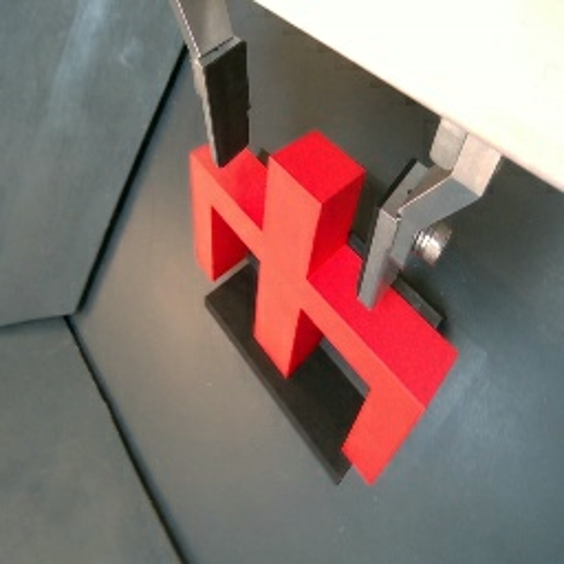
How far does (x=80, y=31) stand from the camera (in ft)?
0.930

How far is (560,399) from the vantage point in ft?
0.553

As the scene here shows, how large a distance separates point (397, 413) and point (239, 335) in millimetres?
107

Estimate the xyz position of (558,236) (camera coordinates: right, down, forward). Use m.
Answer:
(0.143, -0.017, 0.172)

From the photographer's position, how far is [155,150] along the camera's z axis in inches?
12.47

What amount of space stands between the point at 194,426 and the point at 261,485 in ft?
0.221

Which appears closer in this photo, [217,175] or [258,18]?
[217,175]

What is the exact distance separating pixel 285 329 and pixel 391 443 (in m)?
0.067

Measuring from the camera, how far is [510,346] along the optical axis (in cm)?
18.0

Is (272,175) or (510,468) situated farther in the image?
(510,468)

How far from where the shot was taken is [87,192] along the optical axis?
318mm

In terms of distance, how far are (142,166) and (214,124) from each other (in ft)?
0.664

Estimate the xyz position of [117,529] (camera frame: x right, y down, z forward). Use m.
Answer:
(-0.128, 0.151, 0.276)

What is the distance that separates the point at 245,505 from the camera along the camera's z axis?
0.252 meters

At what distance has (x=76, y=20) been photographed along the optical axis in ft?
0.922

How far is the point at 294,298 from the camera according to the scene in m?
0.171

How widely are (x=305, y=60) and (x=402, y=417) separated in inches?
7.70

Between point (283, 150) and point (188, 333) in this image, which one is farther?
point (188, 333)

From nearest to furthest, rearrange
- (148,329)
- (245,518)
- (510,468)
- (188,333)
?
(510,468) → (245,518) → (188,333) → (148,329)

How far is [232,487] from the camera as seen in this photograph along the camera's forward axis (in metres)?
0.258

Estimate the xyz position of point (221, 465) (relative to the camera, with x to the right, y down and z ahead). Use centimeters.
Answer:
(-4.2, 10.7, 26.4)

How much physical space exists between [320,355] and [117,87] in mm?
245

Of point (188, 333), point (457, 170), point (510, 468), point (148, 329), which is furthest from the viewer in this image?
point (148, 329)
